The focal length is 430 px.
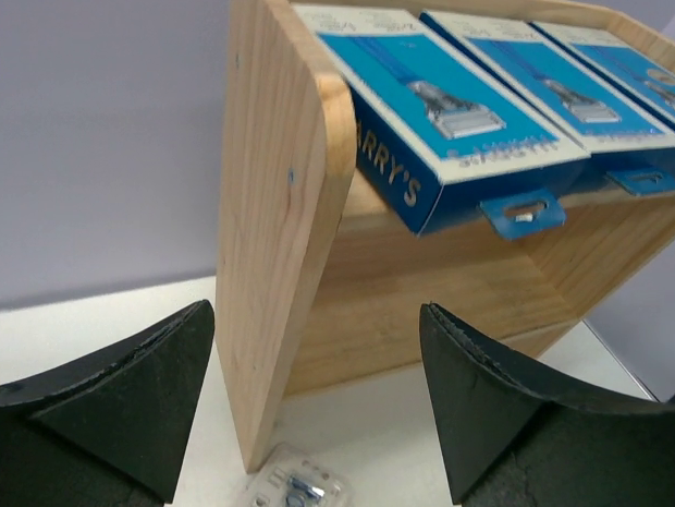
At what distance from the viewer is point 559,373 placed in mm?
86

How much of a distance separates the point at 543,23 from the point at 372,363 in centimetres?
35.4

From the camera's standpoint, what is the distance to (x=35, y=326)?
564 mm

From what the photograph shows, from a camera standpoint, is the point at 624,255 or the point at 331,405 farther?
the point at 331,405

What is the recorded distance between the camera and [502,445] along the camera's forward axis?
78 millimetres

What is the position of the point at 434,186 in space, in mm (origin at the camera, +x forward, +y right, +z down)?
(188, 43, -29)

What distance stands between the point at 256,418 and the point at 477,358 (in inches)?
13.74

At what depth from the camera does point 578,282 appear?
1.658ft

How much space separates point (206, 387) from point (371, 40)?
0.471 metres

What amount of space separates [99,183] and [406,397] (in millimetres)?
495

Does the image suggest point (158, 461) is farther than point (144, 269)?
No

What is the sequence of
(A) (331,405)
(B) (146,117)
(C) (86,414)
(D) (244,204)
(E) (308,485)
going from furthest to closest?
(A) (331,405) > (E) (308,485) > (B) (146,117) > (D) (244,204) > (C) (86,414)

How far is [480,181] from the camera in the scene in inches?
7.70

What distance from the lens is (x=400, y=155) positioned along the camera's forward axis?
203 mm

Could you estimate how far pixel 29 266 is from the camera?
0.536m

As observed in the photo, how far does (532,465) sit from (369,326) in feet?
1.203

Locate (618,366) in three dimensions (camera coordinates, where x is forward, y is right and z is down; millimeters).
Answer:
(768, 508, 204)

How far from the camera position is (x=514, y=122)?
24.1cm

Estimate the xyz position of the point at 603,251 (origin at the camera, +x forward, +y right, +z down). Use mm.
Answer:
(473, 295, -3)

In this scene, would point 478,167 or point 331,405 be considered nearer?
point 478,167

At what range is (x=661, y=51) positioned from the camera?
15.84 inches

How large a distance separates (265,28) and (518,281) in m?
0.425

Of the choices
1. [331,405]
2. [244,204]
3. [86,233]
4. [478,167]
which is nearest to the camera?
[478,167]
